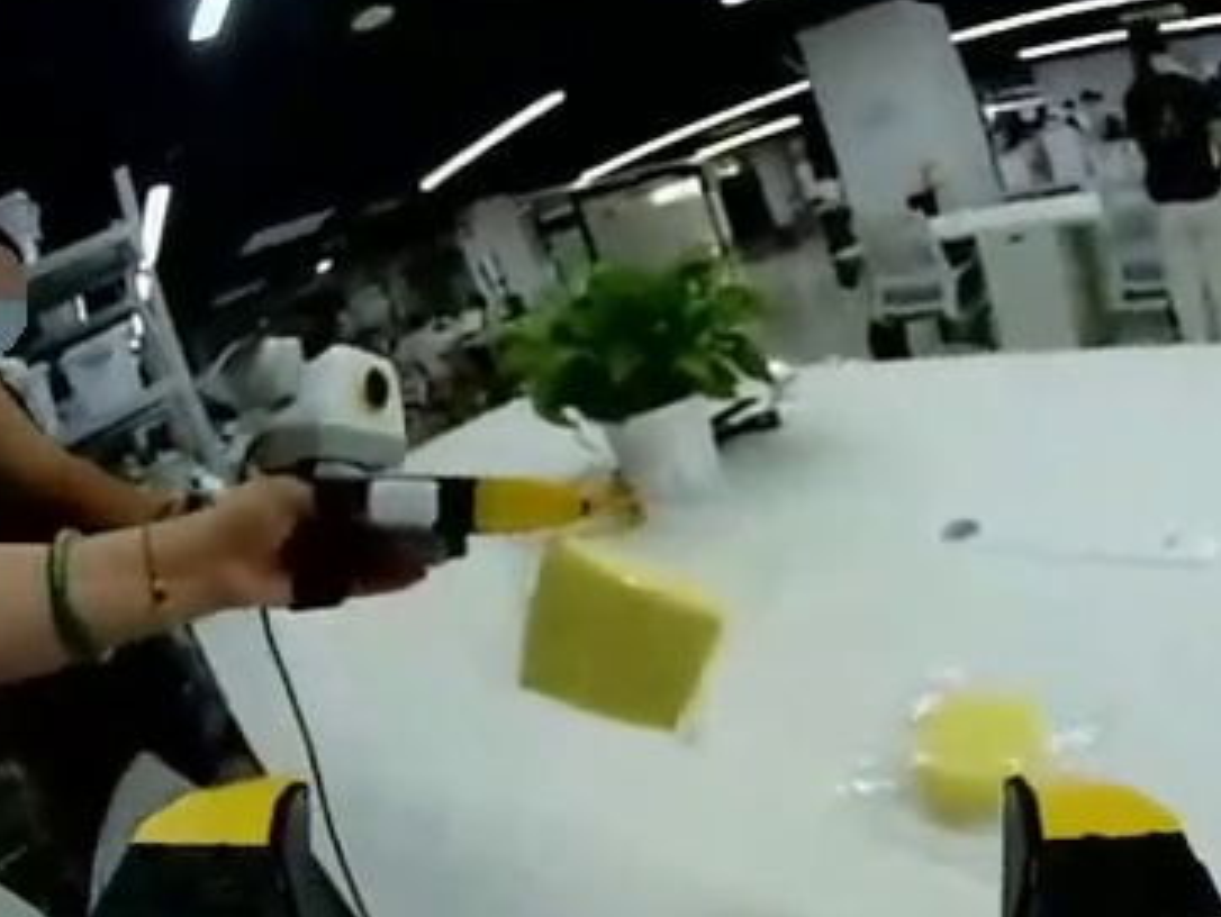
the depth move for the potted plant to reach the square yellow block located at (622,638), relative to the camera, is closer
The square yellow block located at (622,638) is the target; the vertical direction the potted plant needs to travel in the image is down.
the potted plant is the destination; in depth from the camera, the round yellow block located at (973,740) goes farther
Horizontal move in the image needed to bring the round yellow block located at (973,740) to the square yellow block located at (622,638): left.
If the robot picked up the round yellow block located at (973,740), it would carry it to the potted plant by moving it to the left in the frame.
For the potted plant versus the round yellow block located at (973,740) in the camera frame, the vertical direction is up.
